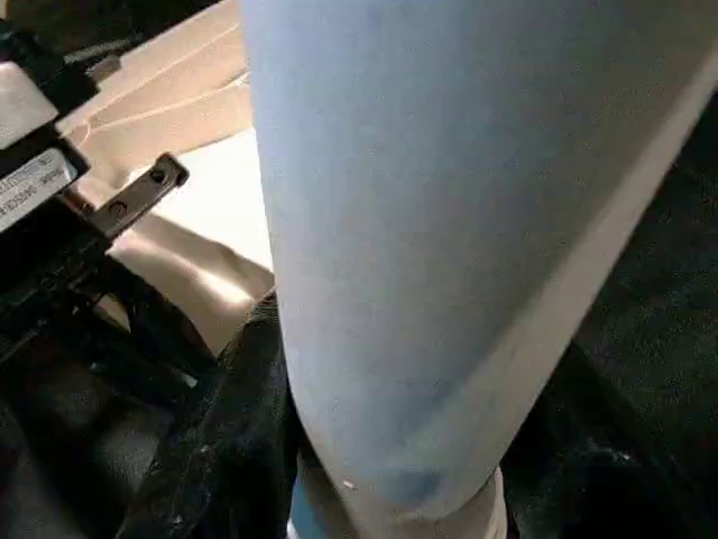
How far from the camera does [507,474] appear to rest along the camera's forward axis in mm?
80

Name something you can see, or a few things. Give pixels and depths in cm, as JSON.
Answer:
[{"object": "leg", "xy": [450, 225], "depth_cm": 4.5}]

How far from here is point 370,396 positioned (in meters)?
0.062

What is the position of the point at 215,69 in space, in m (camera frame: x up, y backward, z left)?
(0.165, -0.362, 0.116)

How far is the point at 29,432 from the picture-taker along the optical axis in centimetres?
19.8

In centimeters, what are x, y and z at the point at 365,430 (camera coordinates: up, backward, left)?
(-2.4, -6.7, -0.1)

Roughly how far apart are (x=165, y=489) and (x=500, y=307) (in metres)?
0.047

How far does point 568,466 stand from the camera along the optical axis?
0.065 metres

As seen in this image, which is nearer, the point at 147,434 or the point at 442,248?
the point at 442,248

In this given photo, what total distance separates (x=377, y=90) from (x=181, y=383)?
19.4 centimetres

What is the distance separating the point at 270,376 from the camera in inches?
2.86

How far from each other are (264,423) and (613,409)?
0.052m

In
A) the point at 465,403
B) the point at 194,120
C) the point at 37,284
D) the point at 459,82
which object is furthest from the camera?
the point at 194,120

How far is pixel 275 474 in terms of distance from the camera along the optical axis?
0.221ft

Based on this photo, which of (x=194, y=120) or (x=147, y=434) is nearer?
(x=147, y=434)

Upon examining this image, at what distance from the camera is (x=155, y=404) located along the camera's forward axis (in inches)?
7.75

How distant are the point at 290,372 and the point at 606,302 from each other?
0.181m

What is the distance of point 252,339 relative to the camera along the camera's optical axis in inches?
3.09
